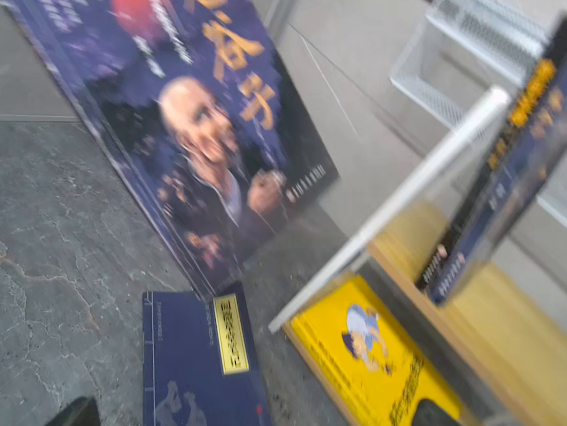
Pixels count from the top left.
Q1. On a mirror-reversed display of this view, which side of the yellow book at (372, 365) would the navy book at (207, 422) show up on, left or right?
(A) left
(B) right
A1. B

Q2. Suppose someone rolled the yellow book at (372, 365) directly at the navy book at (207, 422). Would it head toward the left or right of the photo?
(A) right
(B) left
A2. B

